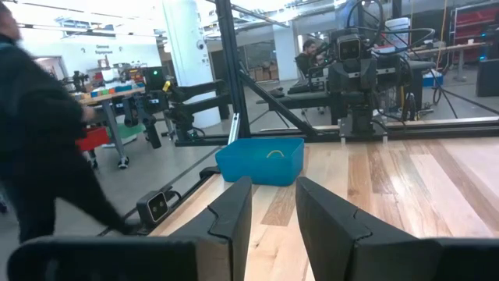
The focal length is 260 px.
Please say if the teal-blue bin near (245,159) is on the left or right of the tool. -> left
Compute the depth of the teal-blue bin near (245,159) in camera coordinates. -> 53.3 cm
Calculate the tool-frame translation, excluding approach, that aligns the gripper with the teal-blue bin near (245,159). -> 2.4 cm left; 16.6 cm down
